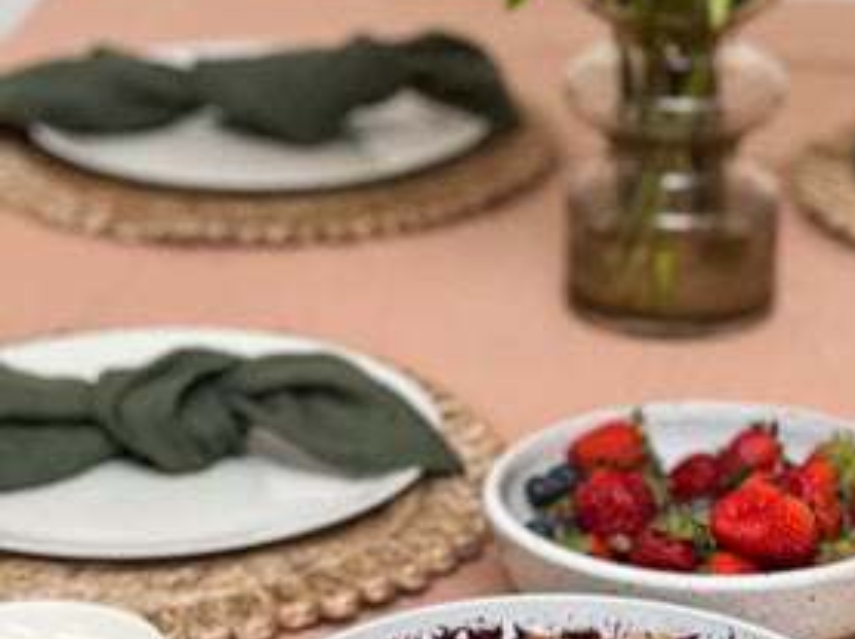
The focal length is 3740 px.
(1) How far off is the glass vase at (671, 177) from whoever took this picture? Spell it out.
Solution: One hundred eighty-two centimetres
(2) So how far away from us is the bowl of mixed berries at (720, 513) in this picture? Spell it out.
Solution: One hundred fifty centimetres
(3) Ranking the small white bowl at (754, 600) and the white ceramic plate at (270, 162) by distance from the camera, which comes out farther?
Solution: The white ceramic plate
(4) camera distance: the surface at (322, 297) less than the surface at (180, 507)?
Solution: No
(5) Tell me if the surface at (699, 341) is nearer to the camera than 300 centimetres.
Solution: Yes
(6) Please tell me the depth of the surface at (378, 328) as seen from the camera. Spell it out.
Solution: One hundred eighty-nine centimetres
